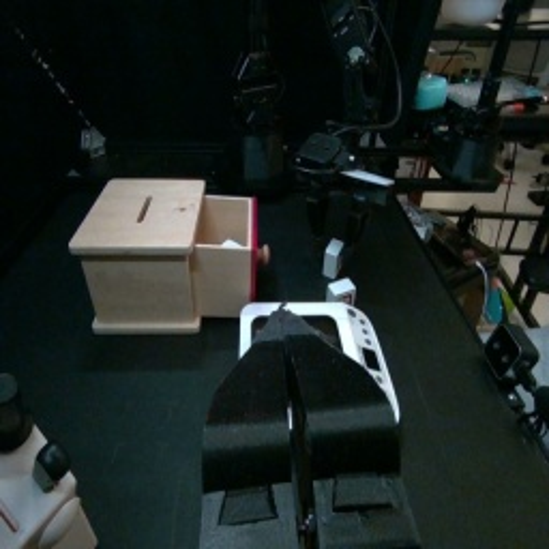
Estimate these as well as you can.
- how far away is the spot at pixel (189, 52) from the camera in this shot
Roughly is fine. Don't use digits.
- thirty-one inches
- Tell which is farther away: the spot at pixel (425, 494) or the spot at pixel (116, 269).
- the spot at pixel (116, 269)
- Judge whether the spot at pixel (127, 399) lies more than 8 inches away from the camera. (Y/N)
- Y
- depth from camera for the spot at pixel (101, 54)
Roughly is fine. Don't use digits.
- thirty-one inches
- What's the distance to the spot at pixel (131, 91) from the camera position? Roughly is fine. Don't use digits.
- thirty-three inches
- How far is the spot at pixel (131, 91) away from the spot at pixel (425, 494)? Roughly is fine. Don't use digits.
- thirty-four inches
